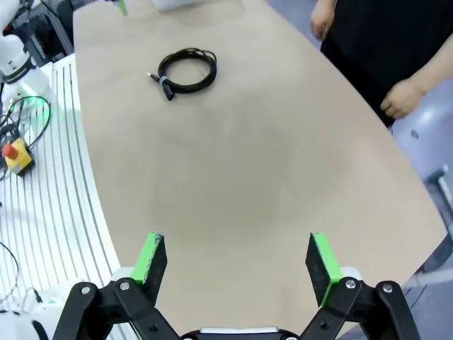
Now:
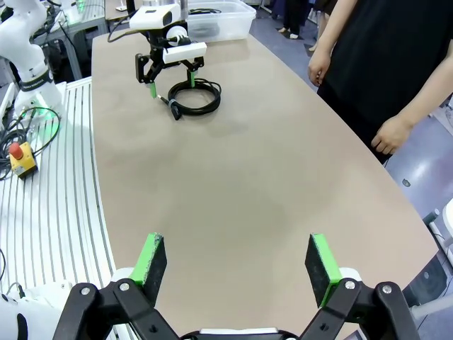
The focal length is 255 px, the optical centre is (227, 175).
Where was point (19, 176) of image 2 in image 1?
[17, 174]
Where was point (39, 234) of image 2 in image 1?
[46, 233]
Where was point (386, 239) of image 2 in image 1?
[396, 223]
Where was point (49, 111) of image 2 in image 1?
[38, 98]
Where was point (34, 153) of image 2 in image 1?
[28, 147]
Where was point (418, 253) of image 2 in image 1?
[427, 237]
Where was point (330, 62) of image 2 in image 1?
[334, 15]
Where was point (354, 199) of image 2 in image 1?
[365, 180]
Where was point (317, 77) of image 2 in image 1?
[321, 31]
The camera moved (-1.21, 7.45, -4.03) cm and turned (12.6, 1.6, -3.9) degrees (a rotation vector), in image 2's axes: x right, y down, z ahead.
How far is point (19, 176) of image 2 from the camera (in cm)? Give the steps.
In image 1: (17, 174)
Lens distortion: too large to triangulate
Depth ≈ 58.7 cm
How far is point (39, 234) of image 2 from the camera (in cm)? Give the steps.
In image 1: (46, 233)
Lens distortion: too large to triangulate
Depth ≈ 51.0 cm
